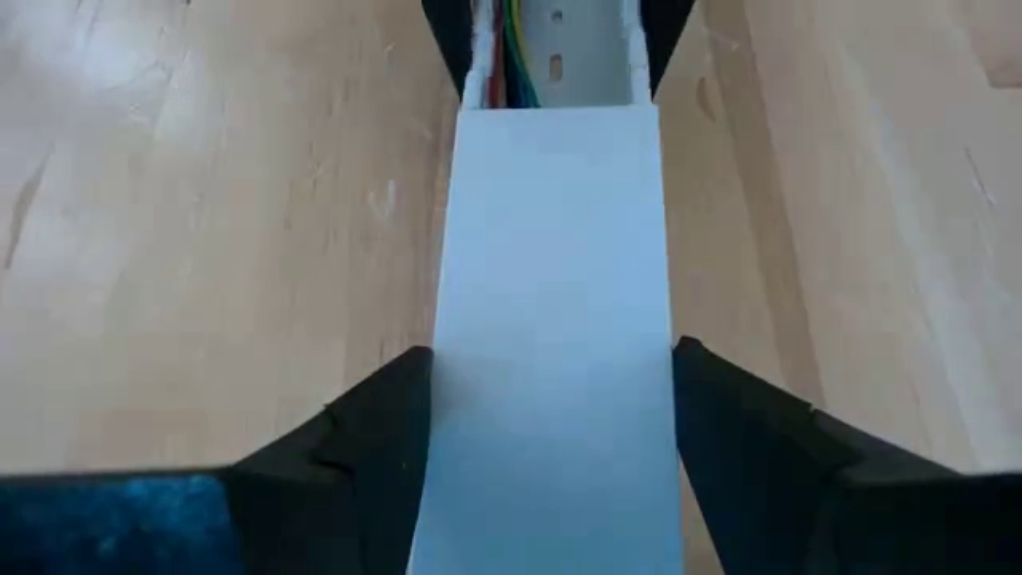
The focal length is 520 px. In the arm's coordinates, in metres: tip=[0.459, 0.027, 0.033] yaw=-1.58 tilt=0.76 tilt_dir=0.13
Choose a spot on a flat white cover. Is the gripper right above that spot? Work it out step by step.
Flat white cover: pixel (550, 320)
Where the gripper would land: (559, 376)
Error right in the picture ≈ -0.001 m
Error up in the picture ≈ 0.008 m
Picture right, in the arm's axes = (cos(yaw), sin(yaw)) = (cos(-1.58), sin(-1.58)) = (-0.009, -1.000)
Picture up, in the arm's axes = (-sin(yaw), cos(yaw)) = (1.000, -0.009)
Move = error right × picture right + error up × picture up = -0.001 × (-0.009, -1.000) + 0.008 × (1.000, -0.009) = (0.008, 0.001) m
New position = tip + move = (0.459, 0.027) + (0.008, 0.001) = (0.467, 0.028) m
Distance to move = √(0.008² + 0.001²) = 0.008 m
Lined up (within 0.02 m)? 0.008 < 0.02, so yes
